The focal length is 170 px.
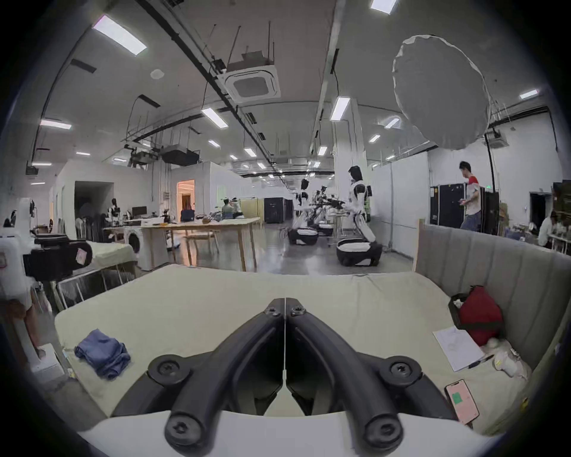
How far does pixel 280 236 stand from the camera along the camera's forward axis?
5.285m

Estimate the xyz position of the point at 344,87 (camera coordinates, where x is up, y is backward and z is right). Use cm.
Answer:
(480.5, -420.6, 200.9)

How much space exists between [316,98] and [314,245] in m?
5.324

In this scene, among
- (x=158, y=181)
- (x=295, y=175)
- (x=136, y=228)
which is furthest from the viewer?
(x=295, y=175)

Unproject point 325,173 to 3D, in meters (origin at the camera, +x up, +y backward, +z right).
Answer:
(2.847, -8.254, 2.039)

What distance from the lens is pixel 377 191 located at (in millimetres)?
3384

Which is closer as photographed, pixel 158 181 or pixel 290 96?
pixel 290 96

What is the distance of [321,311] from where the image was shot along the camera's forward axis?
66.7 cm

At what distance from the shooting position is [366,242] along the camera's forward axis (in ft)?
7.867

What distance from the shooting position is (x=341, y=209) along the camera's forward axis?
231.0 cm

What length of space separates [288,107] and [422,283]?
726.4 centimetres

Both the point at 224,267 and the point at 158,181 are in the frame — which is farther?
the point at 158,181

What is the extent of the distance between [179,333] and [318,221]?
4846 mm

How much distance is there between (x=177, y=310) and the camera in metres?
0.627

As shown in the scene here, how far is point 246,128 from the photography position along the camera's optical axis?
482.2cm

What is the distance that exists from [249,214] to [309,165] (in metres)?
4.027

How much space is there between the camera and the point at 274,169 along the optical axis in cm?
837.8

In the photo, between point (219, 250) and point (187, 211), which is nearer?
point (187, 211)

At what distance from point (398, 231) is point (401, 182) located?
0.902 meters

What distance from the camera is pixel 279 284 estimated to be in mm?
980

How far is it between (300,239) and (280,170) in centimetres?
614.6

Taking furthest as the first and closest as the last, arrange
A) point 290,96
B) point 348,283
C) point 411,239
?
point 290,96 > point 411,239 > point 348,283

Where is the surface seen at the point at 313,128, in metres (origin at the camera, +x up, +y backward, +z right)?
(4.603, -6.853, 1.262)
